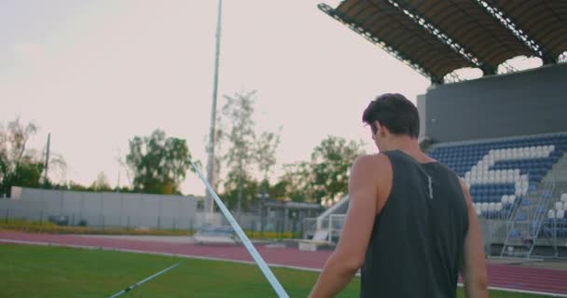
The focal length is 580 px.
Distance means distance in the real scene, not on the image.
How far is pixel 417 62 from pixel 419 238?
1166 inches

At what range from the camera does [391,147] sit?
2.17 metres

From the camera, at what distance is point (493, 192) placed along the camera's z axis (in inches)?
939

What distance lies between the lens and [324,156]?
58.1 metres

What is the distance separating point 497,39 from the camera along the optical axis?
2783cm

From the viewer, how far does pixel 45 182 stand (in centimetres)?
5462

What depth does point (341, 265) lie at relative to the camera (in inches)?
74.1

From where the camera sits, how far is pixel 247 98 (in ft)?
169

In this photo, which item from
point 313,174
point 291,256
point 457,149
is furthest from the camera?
point 313,174

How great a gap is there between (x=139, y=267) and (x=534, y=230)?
13804 mm

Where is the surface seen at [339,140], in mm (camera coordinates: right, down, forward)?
(5700, -895, 58875)

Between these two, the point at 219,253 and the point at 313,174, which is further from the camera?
the point at 313,174

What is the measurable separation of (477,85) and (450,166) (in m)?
4.92

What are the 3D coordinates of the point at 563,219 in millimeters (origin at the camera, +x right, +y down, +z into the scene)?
(9731, 2445, 20234)

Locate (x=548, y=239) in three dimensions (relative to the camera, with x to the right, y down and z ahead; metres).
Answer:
(9.17, 3.14, 20.14)

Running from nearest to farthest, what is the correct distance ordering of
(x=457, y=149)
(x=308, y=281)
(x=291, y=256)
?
(x=308, y=281)
(x=291, y=256)
(x=457, y=149)

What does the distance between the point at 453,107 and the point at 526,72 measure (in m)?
4.03

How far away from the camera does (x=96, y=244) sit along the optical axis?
893 inches

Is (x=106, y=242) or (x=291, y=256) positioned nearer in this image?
(x=291, y=256)

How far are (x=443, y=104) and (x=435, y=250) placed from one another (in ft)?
97.6

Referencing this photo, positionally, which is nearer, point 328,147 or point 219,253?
point 219,253

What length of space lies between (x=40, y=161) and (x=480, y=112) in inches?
1939

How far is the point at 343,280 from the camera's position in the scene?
1.90 metres
